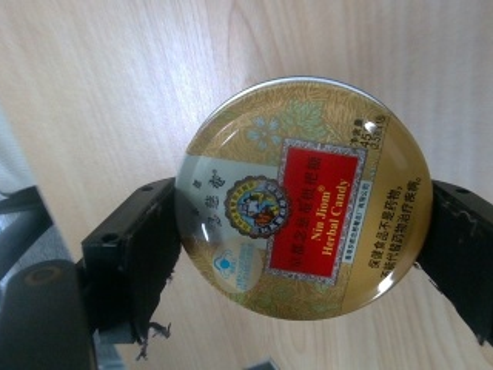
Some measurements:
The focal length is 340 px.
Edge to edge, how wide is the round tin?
Around 6.6 cm.
